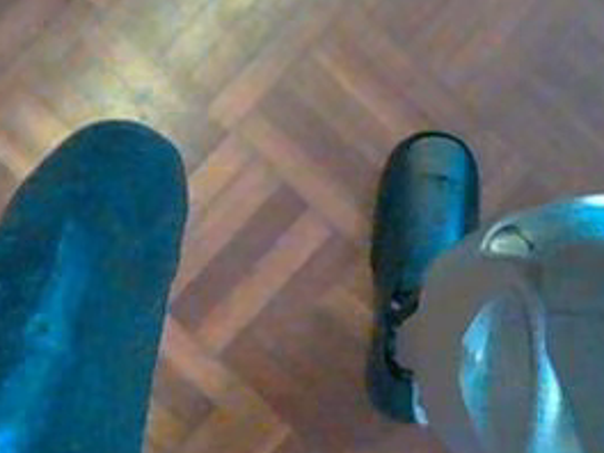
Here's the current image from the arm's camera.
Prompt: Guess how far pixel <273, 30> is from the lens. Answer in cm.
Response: About 63.7 cm.

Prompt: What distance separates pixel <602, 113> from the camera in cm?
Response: About 63.4 cm.

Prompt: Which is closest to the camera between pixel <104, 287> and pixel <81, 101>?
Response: Pixel <104, 287>.

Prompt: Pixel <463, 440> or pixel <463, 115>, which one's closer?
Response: Pixel <463, 440>.

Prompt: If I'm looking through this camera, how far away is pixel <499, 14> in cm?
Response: About 62.9 cm.

